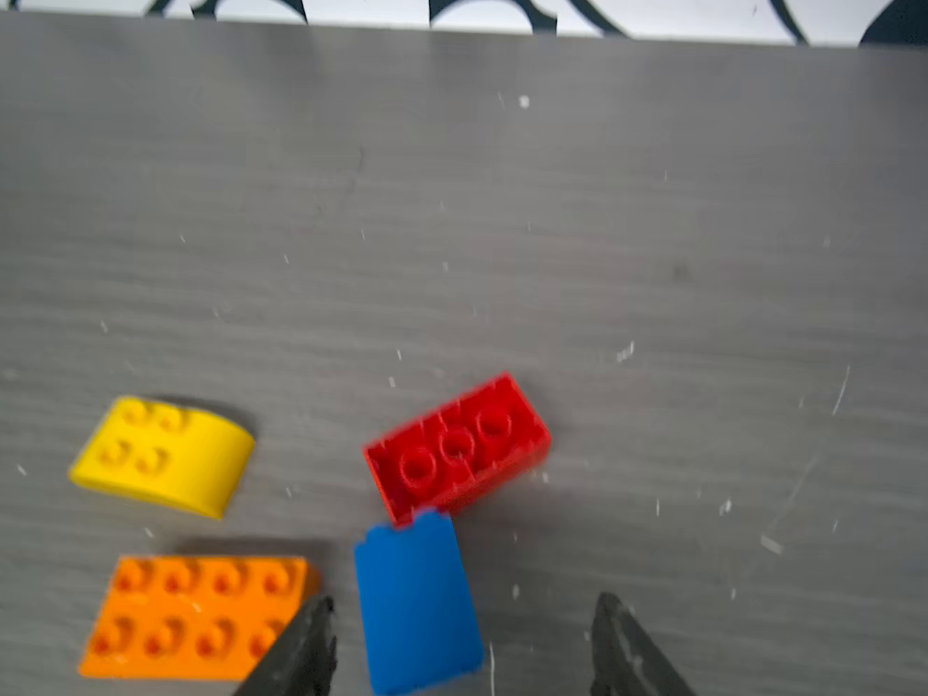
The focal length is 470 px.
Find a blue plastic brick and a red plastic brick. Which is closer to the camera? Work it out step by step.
Blue plastic brick: at (425, 645), depth ≈ 12.5 cm
Red plastic brick: at (453, 454), depth ≈ 17.3 cm
Compare the depths: 12.5 < 17.3
Closer to the camera: blue plastic brick
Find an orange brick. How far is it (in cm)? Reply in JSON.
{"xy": [195, 618], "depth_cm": 14.0}
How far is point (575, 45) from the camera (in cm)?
38.9
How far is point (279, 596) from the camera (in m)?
0.14
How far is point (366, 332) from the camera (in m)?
0.22
